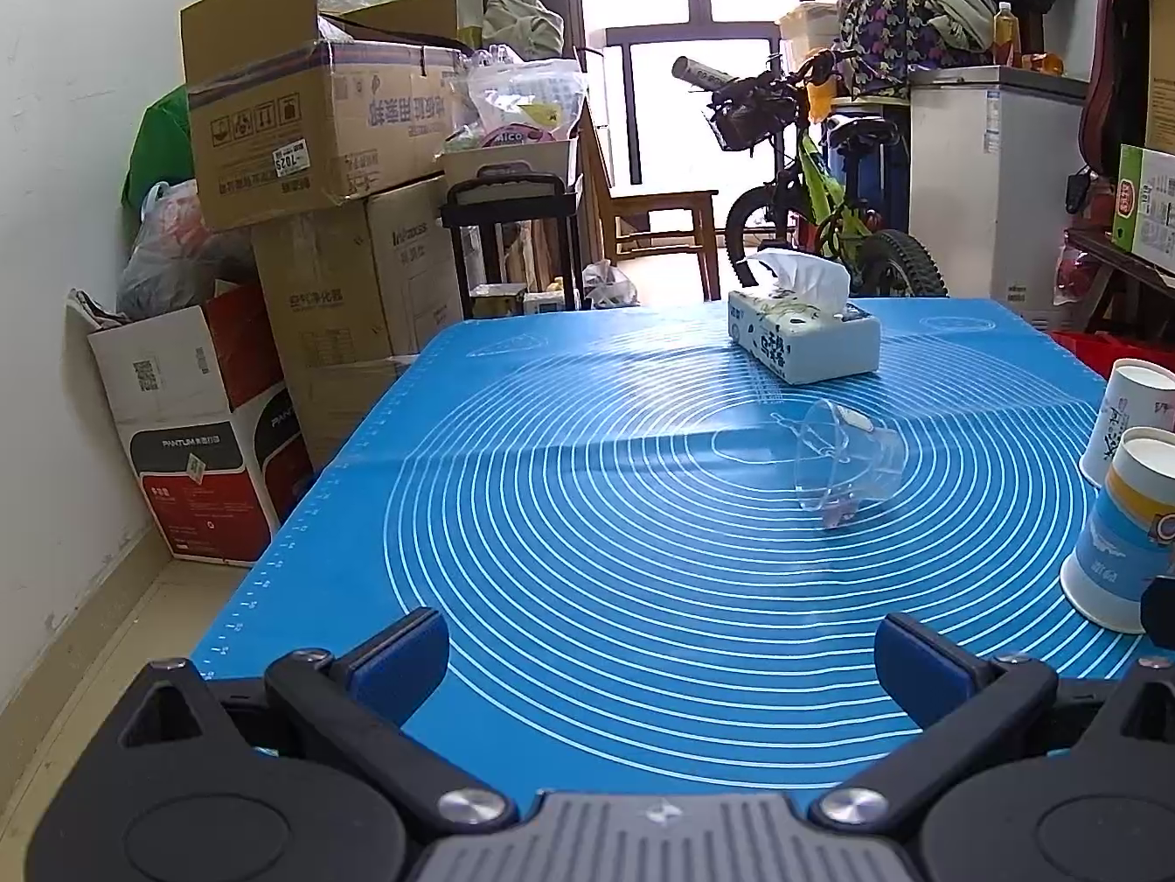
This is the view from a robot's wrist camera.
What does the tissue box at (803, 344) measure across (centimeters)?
Somewhere near 7.0 centimeters.
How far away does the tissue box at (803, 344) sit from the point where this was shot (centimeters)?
Roughly 51.4 centimeters from the viewpoint.
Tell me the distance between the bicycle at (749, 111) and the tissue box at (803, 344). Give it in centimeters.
Estimated: 124.2 centimeters.
